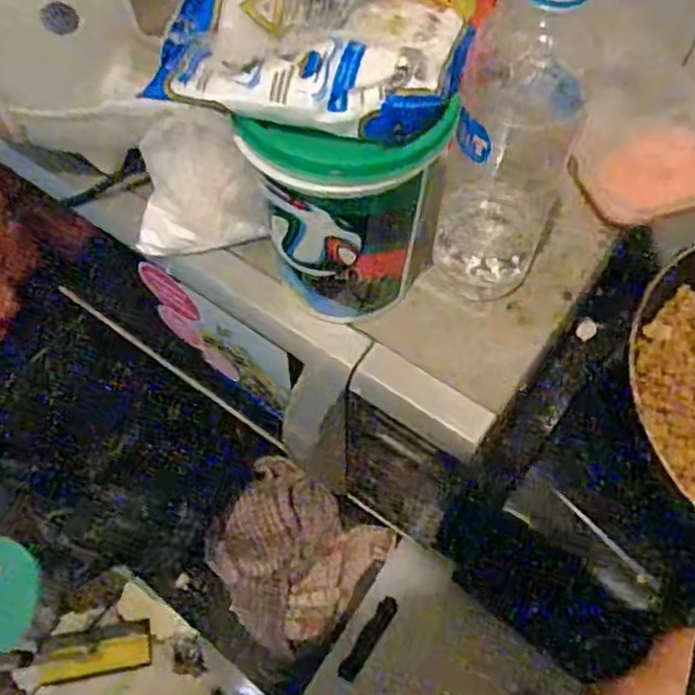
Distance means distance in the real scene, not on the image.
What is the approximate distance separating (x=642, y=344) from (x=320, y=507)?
0.302m

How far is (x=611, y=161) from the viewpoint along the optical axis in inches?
19.49

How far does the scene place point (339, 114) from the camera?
29.7 centimetres

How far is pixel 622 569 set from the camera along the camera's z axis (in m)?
0.533

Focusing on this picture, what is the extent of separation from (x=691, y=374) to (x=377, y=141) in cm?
34.8

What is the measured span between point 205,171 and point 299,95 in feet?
0.496

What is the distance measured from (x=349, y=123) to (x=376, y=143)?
1.6 centimetres

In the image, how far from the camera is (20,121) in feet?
1.403

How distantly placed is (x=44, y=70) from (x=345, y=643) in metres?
0.507

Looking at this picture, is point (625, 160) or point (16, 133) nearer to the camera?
point (16, 133)

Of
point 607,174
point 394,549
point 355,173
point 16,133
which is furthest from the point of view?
point 394,549

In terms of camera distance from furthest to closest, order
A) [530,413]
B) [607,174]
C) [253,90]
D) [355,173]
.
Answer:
1. [530,413]
2. [607,174]
3. [355,173]
4. [253,90]

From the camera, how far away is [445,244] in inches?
17.73

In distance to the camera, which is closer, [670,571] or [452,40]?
[452,40]

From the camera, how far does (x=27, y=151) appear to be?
0.450 metres

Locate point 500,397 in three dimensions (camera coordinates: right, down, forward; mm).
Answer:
(91, 30, 423)

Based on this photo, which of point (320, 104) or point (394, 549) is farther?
point (394, 549)

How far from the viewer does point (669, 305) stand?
1.813 feet

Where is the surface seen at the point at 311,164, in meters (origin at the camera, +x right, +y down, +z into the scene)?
(-0.017, -0.085, 0.319)

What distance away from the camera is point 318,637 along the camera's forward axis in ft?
2.016

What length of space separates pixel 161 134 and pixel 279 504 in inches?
13.16

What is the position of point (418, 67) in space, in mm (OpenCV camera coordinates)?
(30, -119, 295)

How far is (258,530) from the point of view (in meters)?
0.608
